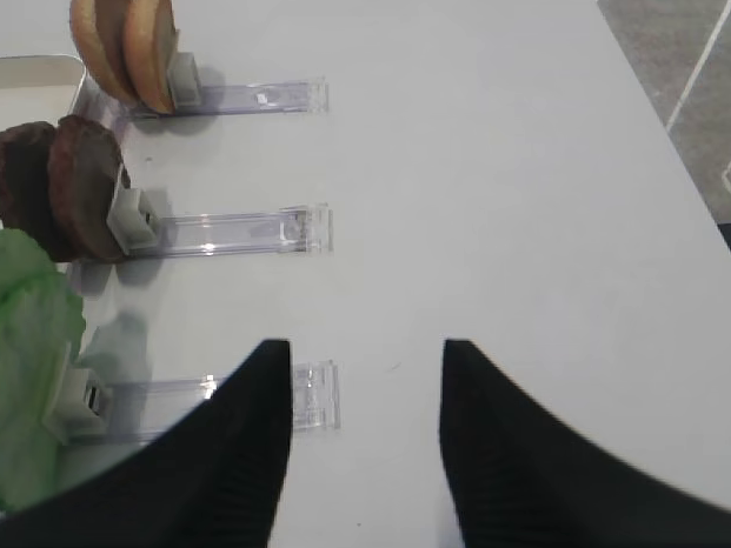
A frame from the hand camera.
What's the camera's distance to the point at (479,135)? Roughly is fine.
Around 462 mm.
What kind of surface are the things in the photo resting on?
They are on a plain white tabletop.
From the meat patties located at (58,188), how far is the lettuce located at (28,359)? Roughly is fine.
Best guess: 101 mm.
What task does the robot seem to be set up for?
Probably assembling a burger
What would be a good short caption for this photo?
Burger ingredients beside a robot gripper
